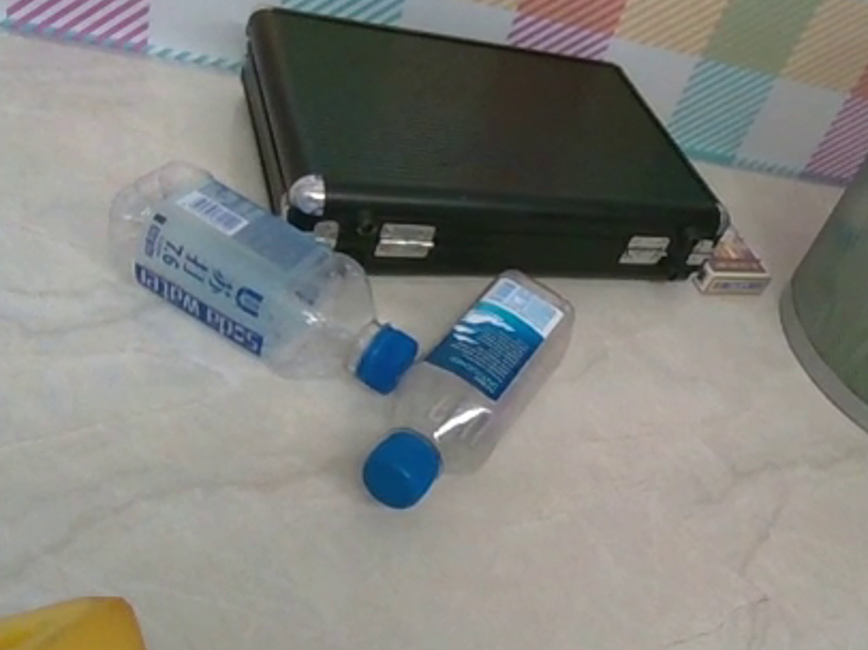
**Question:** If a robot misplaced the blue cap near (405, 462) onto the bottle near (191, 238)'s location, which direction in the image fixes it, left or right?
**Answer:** Right

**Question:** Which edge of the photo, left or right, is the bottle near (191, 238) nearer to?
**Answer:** Left

